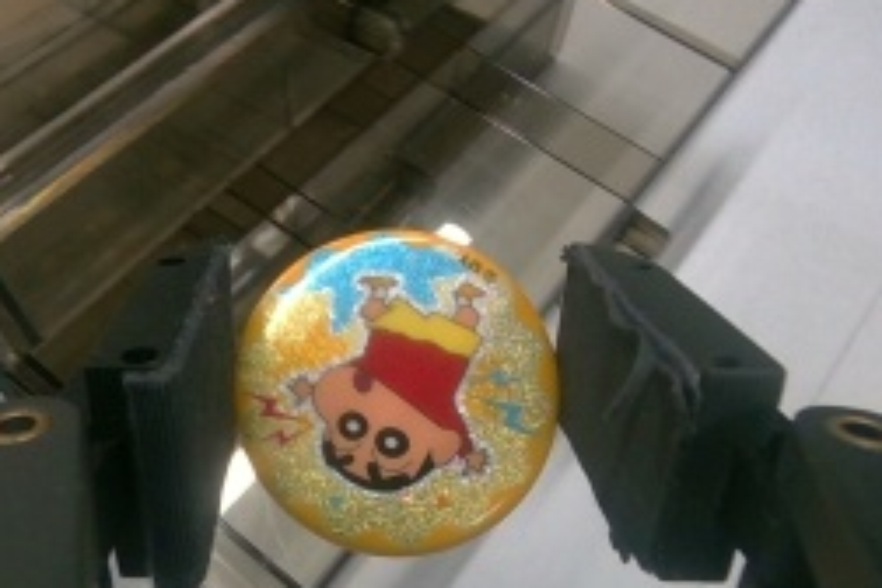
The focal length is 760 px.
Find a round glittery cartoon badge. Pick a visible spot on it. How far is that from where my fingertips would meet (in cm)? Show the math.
Where the fingertips would meet: pixel (380, 342), depth ≈ 10.8 cm
Round glittery cartoon badge: pixel (393, 348), depth ≈ 9.4 cm
Forward = object depth - fingertip depth = 9.4 - 10.8 = -1.4 cm
Right of the fingertips ≈ 0.1 cm
Down from the fingertips ≈ 0.1 cm
Total distance = sqrt(forward^2 + right^2 + down^2) = sqrt((-1.4)^2 + 0.1^2 + 0.1^2) = 1.4 cm
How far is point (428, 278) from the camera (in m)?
0.095
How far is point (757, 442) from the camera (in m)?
0.076
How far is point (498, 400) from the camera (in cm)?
9.4
